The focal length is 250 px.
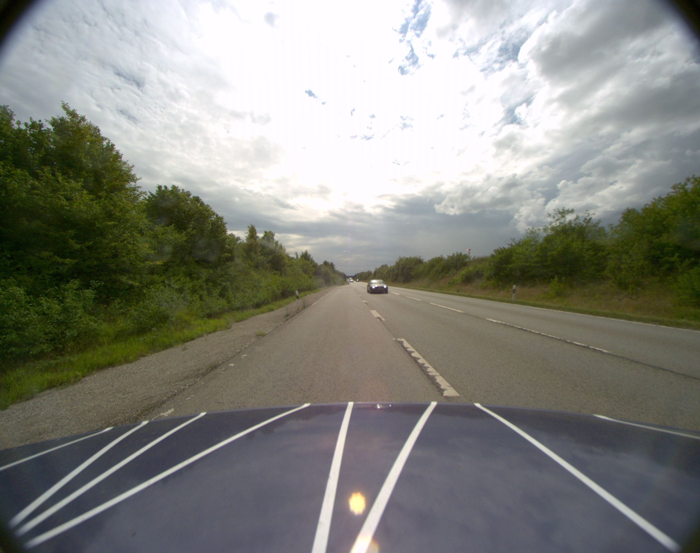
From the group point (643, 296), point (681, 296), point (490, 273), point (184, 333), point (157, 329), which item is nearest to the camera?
point (157, 329)

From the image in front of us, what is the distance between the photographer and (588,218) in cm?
1805

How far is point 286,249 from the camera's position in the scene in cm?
3830

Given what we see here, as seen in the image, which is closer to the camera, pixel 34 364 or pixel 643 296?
pixel 34 364

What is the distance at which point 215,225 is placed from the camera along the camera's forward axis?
545 inches

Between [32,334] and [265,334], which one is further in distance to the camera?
[265,334]

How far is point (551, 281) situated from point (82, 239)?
23.8 meters

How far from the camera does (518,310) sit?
37.6ft

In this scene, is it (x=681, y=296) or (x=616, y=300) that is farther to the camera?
(x=616, y=300)

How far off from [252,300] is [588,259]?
20.5 metres

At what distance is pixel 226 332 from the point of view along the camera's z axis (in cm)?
970

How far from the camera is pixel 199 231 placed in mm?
12791

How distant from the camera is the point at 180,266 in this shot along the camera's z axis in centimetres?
1203

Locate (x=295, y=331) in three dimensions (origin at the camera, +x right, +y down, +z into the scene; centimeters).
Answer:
(-185, 174, 816)

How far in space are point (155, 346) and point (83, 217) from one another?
3835mm

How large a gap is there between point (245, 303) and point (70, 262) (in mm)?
7962

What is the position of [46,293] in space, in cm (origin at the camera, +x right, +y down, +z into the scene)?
(-779, 37, 629)

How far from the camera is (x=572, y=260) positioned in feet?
50.9

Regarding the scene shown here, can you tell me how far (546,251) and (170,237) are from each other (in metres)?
22.5

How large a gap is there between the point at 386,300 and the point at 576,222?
52.3 feet

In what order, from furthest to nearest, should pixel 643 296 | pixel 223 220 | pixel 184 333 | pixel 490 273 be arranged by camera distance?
pixel 490 273
pixel 223 220
pixel 643 296
pixel 184 333

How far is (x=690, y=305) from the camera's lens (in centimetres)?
912

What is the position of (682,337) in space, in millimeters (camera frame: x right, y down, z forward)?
(8166, 1430, 6068)
